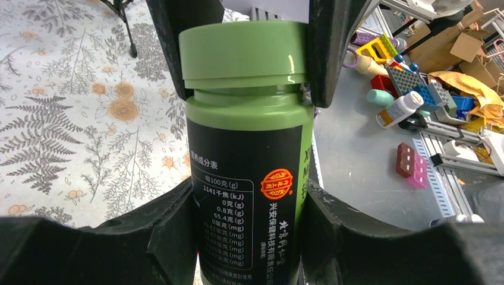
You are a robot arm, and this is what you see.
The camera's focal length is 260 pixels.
Prompt: Using depth, how far is the small black tripod near (121, 14) from the green cap near (238, 54), in millimetres? A rough figure will do.
Response: about 545 millimeters

Prompt: Do you know how wide the green cap near (238, 54) is, in millimetres? A rough figure will do.
Response: about 18 millimeters

Prompt: In the real world, how long is the green cap near (238, 54), in millimetres? A rough figure will do.
Response: about 42 millimeters

Prompt: Which object, the small black tripod or the green cap near (238, 54), has more distance to the camera?
Response: the small black tripod

